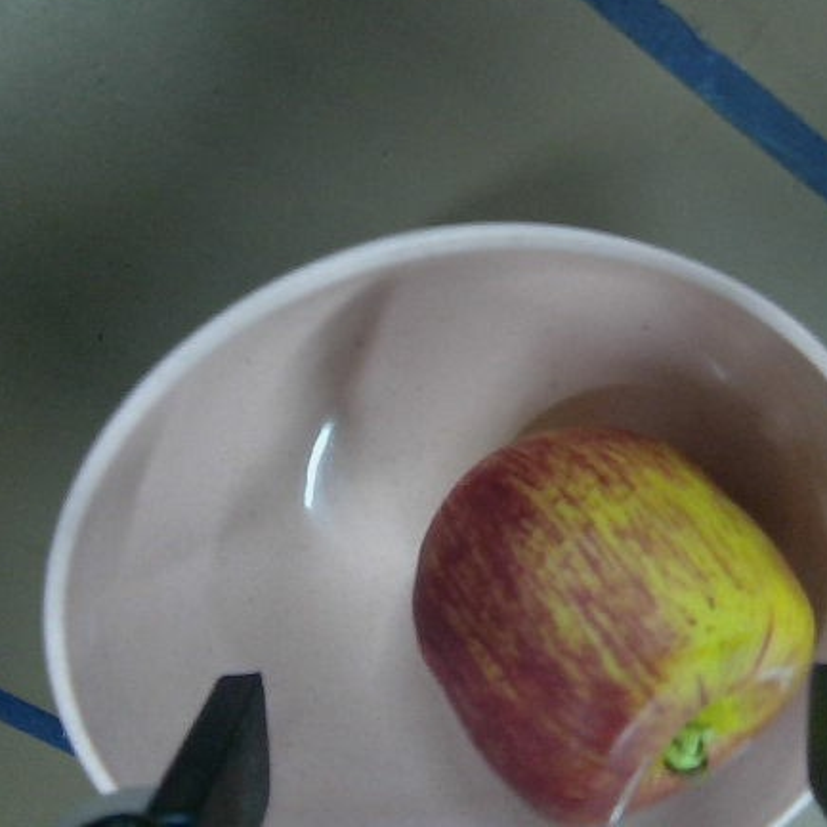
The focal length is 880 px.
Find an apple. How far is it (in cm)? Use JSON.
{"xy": [610, 617], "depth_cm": 15.4}
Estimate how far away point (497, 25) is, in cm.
18.6
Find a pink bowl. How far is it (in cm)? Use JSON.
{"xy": [226, 541], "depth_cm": 19.9}
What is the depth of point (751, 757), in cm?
18.6
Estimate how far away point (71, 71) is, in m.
0.19
